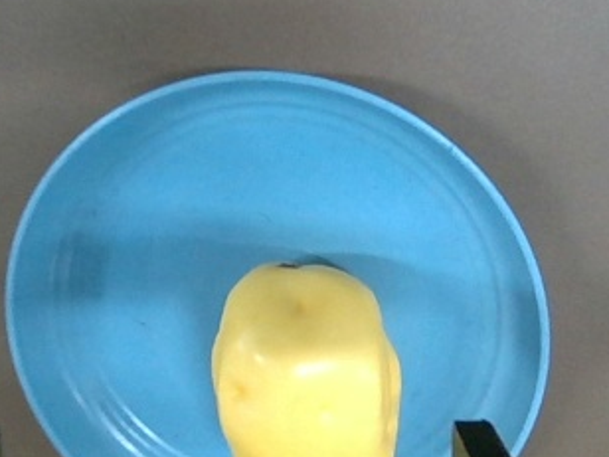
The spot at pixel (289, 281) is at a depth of 26.5 cm.
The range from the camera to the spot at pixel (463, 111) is 26.8 cm.
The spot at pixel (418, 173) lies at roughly 26.7 cm from the camera.
